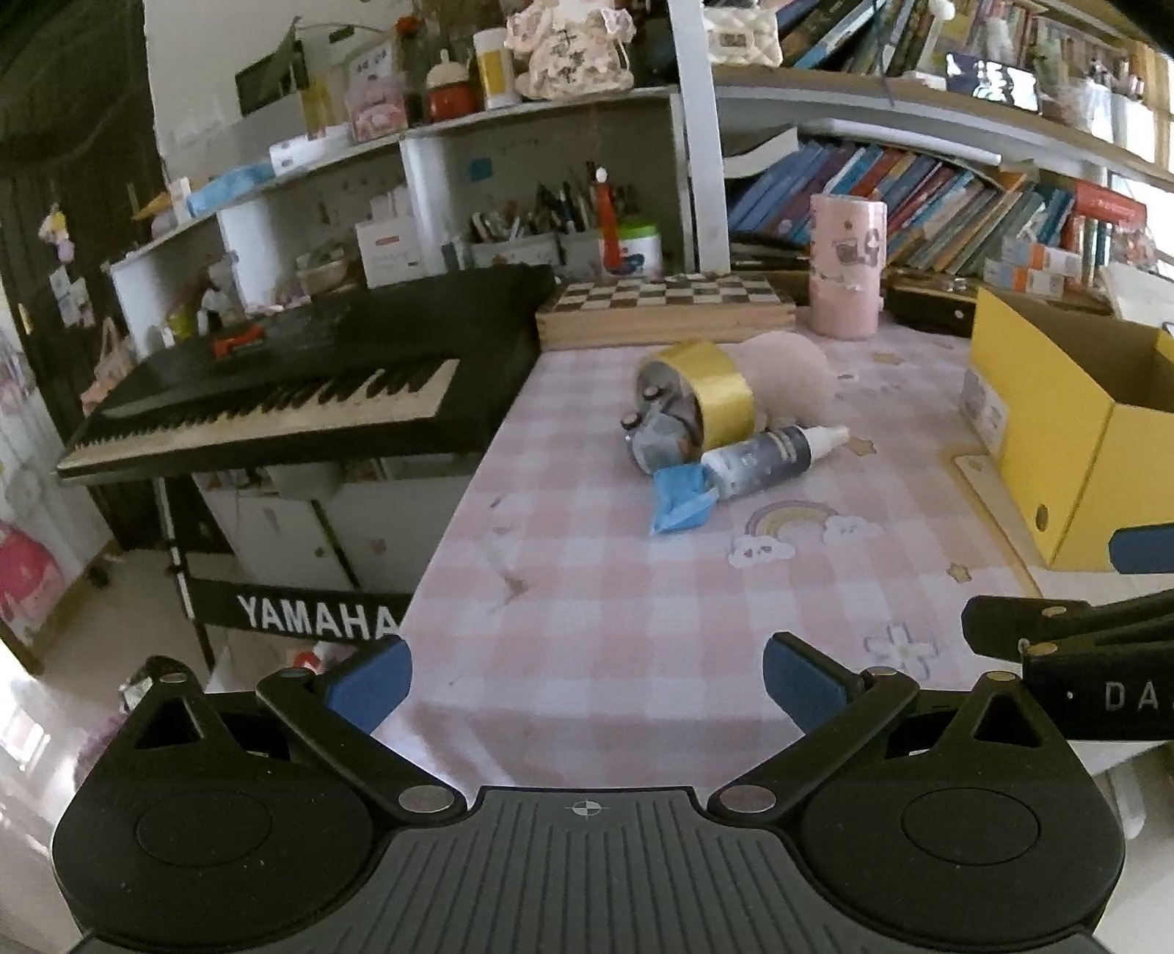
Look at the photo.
Is it a mistake to try to cover the pink cylinder located at (x=848, y=268) with a cloth cut exactly to the outline of the blue packet located at (x=679, y=500)?
Answer: Yes.
In a depth map coloured red for near and blue for far, would the gold tape roll located at (x=709, y=390) be redder than the pink cylinder located at (x=848, y=268)?
Answer: Yes.
If a curtain were drawn across the photo starting from the left edge, would the black keyboard located at (x=294, y=390) be hidden before the centre is?
Answer: Yes.
